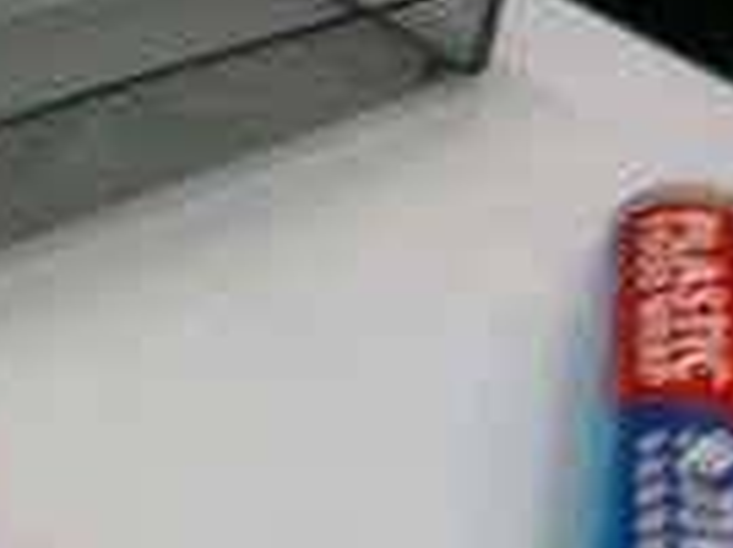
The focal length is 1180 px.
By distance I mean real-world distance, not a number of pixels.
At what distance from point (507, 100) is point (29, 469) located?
29.3cm

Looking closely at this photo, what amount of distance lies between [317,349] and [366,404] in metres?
0.027

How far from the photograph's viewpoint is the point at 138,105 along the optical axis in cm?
39.2

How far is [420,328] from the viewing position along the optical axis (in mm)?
402

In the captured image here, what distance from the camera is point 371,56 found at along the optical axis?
1.549ft

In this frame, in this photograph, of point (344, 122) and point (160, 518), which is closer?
point (160, 518)

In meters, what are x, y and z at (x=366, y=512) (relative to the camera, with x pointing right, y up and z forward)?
(0.000, -0.068, 0.334)

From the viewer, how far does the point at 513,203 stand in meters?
0.471

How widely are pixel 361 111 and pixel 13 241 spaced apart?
0.538ft

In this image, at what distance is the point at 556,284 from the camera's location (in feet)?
1.428

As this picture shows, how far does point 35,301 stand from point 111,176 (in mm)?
55

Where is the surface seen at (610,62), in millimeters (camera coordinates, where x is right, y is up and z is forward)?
(116, 101, 582)

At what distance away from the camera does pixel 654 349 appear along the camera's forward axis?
0.322m

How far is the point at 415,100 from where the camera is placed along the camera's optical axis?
52.1 cm

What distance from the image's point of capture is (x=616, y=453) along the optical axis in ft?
0.975

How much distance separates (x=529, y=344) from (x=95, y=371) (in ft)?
0.479

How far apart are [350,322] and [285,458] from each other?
0.067 metres

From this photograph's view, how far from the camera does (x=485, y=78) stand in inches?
21.59

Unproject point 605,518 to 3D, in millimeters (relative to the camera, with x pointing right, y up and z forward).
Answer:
(56, -58, 282)
